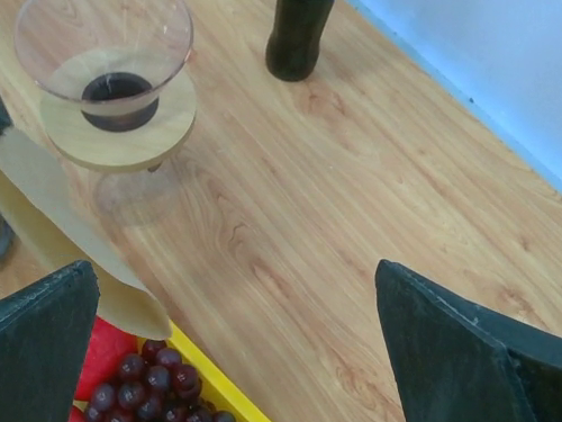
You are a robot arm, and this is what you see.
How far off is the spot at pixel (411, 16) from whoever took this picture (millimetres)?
Roughly 658 mm
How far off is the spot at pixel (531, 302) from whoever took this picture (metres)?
Roughly 0.511 m
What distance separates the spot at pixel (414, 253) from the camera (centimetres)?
Roughly 51.5 cm
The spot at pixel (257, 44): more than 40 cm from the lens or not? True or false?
True
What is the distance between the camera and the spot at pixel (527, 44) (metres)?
Roughly 0.560 m
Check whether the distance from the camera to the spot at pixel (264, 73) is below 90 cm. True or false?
True
